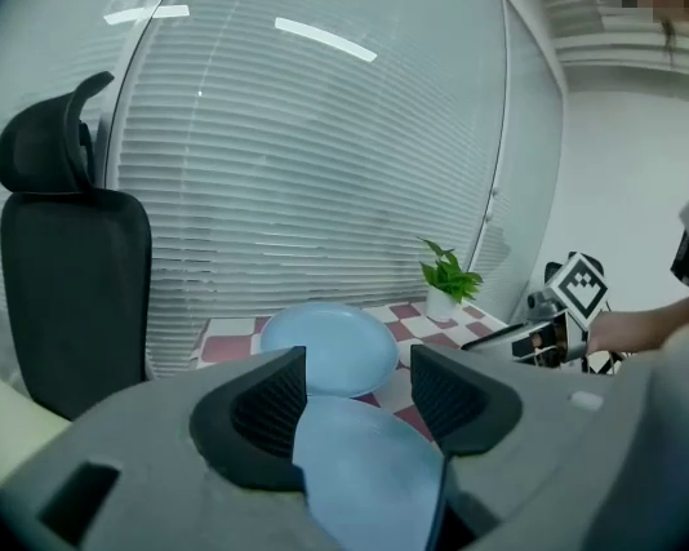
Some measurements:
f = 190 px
what's the real distance point (267, 319) to point (289, 413)
A rough figure will do. Tell me briefly. roughly 15 inches
Point (351, 283) to point (394, 165), how far? A rough figure will do. Tell me briefly. Roughly 13 inches in a straight line.
What's the depth of point (289, 413) in this frame? A rough figure will do. Tell me briefly. Close to 3 inches.
What is the direct line distance between point (330, 76) and point (396, 333)? A rough figure will do. Tell me briefly. ~23 inches
How far back from the lens is point (349, 155)? A rough figure will do. Tell me briefly. Point (349, 155) sits about 15 inches away.
As seen in the photo, which lies farther from the camera: point (351, 283) or point (267, 319)? Tell me briefly. The more distant is point (351, 283).
In this photo, does point (394, 165) lie less than 7.6 inches from the point the shot was taken from? nope
